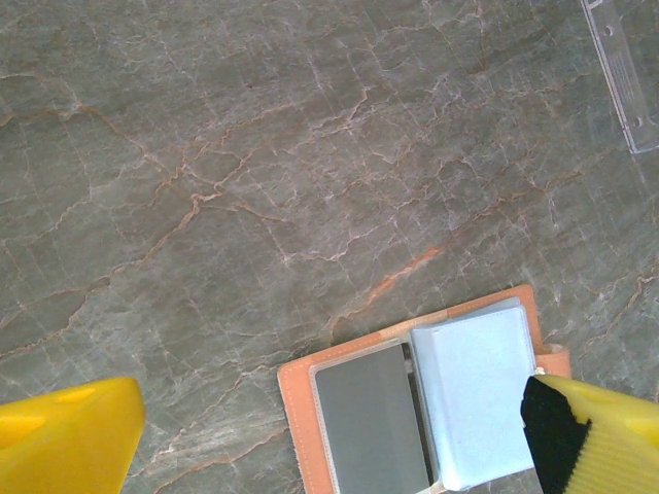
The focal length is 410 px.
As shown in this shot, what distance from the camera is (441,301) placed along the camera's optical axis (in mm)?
233

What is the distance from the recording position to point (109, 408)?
0.083m

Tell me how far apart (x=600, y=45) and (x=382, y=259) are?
8.02 inches

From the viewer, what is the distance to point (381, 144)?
8.71 inches

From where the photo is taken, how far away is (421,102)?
8.93 inches

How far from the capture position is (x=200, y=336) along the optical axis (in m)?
0.199

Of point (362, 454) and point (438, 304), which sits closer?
point (362, 454)

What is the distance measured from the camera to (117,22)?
0.610 feet

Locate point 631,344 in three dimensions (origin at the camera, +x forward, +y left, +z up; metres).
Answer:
(0.272, -0.208, -0.065)

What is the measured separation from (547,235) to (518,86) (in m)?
0.093

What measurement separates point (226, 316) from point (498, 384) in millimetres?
153

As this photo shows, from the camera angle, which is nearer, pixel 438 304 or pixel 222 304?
pixel 222 304

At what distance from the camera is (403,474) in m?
0.219

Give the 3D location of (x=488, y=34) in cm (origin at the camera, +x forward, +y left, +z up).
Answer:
(23.7, -9.7, 12.6)

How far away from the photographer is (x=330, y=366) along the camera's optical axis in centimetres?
20.5

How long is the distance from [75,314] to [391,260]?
0.519 feet

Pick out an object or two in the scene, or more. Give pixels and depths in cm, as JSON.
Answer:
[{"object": "card holder", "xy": [297, 422], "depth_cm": 20.4}]

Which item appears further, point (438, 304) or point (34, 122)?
point (438, 304)
